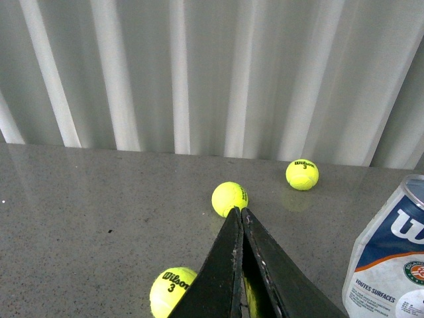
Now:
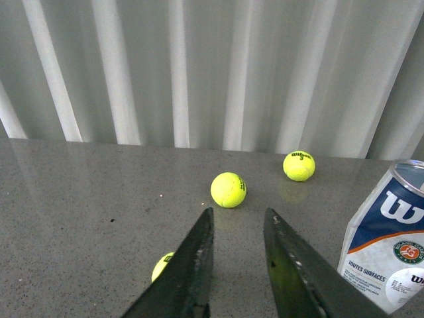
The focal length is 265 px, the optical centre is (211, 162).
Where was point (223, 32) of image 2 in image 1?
[225, 37]
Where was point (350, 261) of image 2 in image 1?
[357, 279]
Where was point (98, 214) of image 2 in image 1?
[95, 225]
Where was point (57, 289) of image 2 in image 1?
[51, 306]
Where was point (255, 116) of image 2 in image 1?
[257, 122]
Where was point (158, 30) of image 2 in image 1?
[159, 35]
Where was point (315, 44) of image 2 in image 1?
[319, 50]
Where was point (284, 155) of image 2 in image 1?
[287, 163]
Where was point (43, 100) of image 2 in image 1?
[41, 105]
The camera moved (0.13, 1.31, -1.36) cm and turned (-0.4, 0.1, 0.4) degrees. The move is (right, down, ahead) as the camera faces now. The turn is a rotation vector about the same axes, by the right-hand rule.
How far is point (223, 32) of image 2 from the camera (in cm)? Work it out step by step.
Match in image 1: (225, 37)
Lens distortion: small
Without the rotation = (225, 37) rotated by (0.4, -0.1, -0.4) degrees = (224, 35)
Disparity in y = 35 - 32 = 3 px, too small to triangulate
Depth: about 56.7 cm
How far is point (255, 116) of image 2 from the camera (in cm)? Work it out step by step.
Match in image 1: (257, 122)
Lens distortion: small
Without the rotation = (257, 122) rotated by (0.4, -0.1, -0.4) degrees = (256, 120)
Disparity in y = 120 - 116 = 4 px, too small to triangulate
Depth: about 66.0 cm
